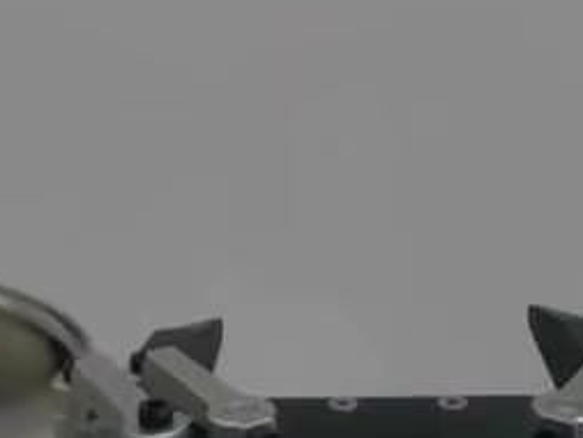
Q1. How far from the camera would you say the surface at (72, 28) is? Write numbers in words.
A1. Twenty-six inches

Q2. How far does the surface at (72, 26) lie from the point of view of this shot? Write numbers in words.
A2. Twenty-six inches

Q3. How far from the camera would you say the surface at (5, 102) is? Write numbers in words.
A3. Twenty-seven inches

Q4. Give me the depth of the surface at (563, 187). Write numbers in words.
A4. Twenty inches

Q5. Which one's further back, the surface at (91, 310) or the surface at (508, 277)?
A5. The surface at (91, 310)

